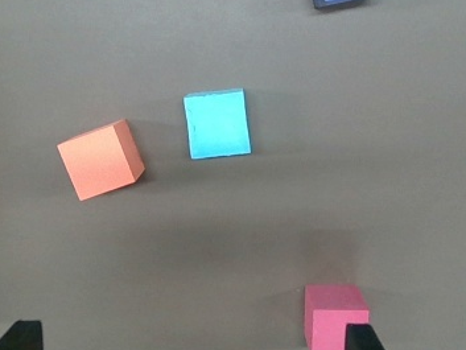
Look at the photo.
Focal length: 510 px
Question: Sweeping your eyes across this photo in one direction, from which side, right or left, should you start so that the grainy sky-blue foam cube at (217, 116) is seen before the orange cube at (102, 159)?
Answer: Right

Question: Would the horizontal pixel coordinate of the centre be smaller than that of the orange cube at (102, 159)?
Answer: No

